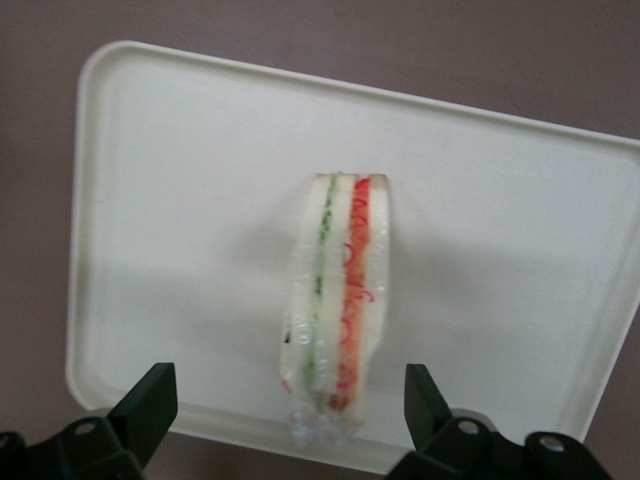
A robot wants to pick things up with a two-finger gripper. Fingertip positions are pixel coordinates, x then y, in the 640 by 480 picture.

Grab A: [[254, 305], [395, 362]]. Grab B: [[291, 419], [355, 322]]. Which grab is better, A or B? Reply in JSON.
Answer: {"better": "A", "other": "finger_hits_object"}

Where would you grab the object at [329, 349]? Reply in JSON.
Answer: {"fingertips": [[271, 297], [399, 312]]}

